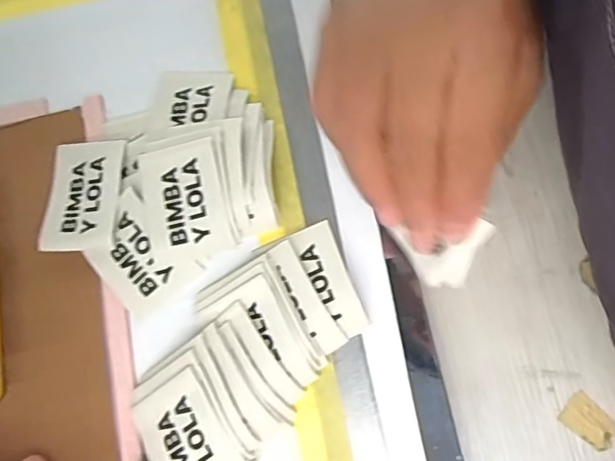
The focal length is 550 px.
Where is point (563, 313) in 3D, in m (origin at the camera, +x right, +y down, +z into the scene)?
(0.125, 0.041, 0.271)

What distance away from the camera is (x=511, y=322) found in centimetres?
27.2

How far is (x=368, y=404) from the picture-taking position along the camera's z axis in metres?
0.25

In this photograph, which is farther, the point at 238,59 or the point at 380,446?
the point at 238,59

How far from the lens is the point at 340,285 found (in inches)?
10.12

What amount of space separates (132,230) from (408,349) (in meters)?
0.14

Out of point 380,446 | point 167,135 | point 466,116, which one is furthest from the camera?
point 167,135

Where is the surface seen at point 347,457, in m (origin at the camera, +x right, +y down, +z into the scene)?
(0.018, 0.103, 0.251)

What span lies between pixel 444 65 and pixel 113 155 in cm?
17.7

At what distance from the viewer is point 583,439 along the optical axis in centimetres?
25.7

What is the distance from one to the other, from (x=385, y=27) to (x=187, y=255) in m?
0.14

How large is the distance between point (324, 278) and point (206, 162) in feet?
0.26

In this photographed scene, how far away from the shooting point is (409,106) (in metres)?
0.19

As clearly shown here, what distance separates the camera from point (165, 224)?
0.875 ft

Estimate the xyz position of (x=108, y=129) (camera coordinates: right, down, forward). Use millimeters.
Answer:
(-105, -53, 293)

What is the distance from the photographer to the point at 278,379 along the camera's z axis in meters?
0.25

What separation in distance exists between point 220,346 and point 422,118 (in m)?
0.14

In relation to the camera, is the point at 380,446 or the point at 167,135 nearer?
the point at 380,446

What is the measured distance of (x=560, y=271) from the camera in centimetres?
27.3

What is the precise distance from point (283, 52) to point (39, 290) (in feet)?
0.58

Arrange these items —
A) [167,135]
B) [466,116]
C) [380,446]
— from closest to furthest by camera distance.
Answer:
[466,116] → [380,446] → [167,135]

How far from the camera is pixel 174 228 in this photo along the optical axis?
265 millimetres

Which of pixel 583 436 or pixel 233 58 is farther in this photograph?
pixel 233 58
